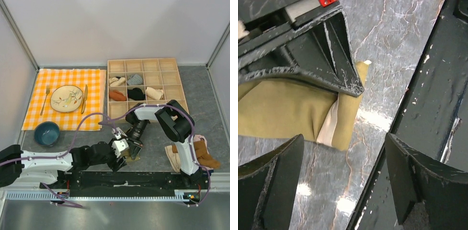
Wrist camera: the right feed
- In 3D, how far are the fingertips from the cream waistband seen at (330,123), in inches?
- Approximately 1.8 inches.
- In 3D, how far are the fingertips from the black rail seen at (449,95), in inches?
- Approximately 6.1 inches.
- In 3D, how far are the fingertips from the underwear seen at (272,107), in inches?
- Approximately 3.7 inches.
